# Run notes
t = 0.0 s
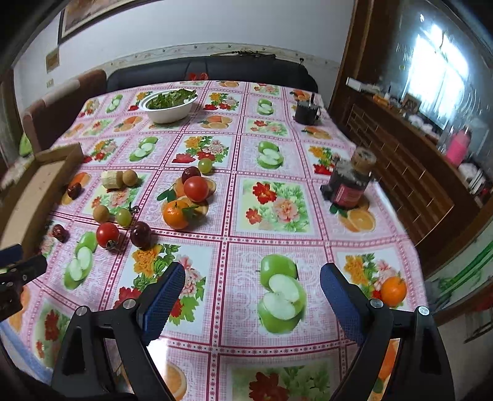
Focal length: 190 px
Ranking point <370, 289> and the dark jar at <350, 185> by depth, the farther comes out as the dark jar at <350, 185>.
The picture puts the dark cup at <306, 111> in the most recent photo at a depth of 42.5 cm.
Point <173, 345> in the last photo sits 12.7 cm from the camera.
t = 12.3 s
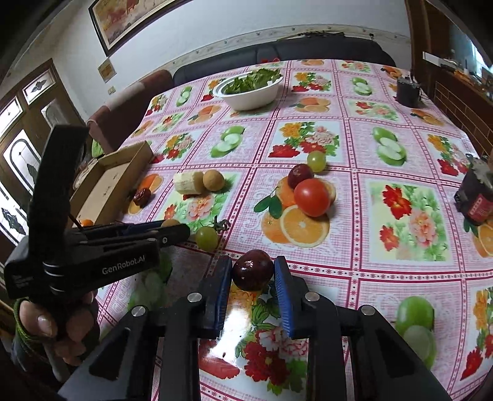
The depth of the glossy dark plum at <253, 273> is 10.8 cm.
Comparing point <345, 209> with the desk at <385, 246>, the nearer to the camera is the desk at <385, 246>.
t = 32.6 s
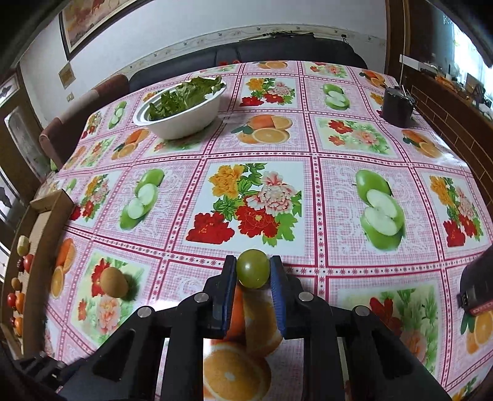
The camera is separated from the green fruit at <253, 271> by 11.2 cm.
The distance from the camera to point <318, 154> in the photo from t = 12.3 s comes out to 19.6 cm.
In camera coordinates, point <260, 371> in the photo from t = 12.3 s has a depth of 10.0 cm.
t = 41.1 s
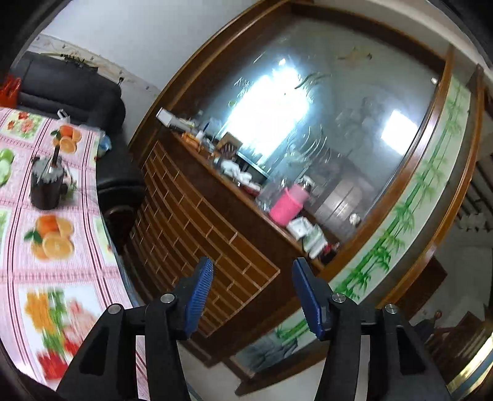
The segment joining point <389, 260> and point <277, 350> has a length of 62.4 cm.
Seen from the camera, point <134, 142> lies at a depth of 114.7 cm.
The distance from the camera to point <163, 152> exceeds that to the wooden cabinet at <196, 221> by 16.2 cm.
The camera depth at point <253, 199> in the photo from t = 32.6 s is 16.8 cm.
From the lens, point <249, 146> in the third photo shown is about 21.2 cm away.
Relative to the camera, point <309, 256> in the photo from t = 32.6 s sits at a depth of 13.0 cm.
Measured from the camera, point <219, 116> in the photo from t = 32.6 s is 27.5 cm away.
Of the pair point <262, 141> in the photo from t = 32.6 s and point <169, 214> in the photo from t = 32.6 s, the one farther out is point <262, 141> in the photo from t = 32.6 s.
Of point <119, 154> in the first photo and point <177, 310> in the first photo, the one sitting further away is point <119, 154> in the first photo.
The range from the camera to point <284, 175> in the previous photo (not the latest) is 17.9 cm.
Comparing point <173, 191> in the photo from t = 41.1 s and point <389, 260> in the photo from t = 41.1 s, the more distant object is point <173, 191> in the photo from t = 41.1 s.
